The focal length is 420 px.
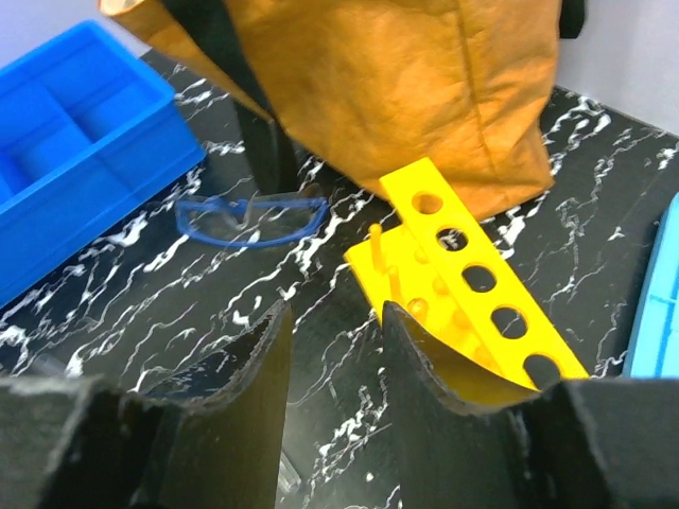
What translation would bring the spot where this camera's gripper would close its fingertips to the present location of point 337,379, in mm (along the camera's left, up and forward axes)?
(3, -75, 176)

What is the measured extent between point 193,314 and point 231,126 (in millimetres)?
225

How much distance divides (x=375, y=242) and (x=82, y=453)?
0.271m

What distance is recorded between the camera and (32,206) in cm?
35.2

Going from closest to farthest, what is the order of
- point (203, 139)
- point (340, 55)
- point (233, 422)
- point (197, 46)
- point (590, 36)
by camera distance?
point (233, 422) → point (197, 46) → point (340, 55) → point (590, 36) → point (203, 139)

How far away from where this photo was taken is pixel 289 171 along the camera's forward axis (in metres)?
0.340

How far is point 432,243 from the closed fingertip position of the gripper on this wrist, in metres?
0.136

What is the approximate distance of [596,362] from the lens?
306 mm

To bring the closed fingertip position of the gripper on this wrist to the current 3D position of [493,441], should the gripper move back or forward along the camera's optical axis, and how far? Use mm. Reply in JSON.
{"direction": "back", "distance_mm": 100}

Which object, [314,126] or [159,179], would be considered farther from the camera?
[159,179]

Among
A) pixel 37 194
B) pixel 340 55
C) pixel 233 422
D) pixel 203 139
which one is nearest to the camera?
pixel 233 422

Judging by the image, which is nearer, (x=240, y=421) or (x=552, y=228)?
(x=240, y=421)

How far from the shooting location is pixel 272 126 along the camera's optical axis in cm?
29.6

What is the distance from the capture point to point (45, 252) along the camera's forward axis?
389 millimetres

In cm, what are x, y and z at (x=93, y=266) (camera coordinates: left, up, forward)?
(24.6, -0.8, 40.6)

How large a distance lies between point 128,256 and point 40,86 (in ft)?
0.762

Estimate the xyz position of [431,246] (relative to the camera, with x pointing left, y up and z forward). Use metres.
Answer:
(-0.056, 0.008, 0.268)

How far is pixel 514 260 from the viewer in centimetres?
35.2

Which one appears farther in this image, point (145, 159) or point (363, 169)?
point (145, 159)

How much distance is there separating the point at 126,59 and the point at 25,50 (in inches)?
7.66

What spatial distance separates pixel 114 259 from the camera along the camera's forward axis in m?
0.407

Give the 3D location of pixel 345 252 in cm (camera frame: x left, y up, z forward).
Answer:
(-0.1, 0.5, 36.9)

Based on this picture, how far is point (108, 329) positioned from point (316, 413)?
8.13 inches

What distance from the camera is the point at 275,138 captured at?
300 mm

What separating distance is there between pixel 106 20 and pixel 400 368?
644 mm

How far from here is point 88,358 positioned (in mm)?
361

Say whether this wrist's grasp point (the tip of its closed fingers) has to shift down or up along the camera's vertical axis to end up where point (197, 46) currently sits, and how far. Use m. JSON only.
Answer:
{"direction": "up", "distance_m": 0.144}
